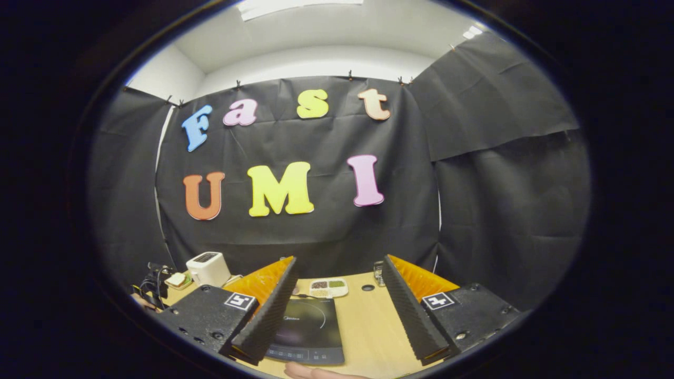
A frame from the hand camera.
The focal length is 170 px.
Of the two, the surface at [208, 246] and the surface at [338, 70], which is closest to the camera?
The surface at [208, 246]
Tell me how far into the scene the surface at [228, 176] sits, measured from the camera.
32.1 in
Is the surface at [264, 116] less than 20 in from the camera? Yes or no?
No
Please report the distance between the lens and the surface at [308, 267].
32.4 in
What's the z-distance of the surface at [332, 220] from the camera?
33.4 in
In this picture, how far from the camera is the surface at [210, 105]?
29.6 in
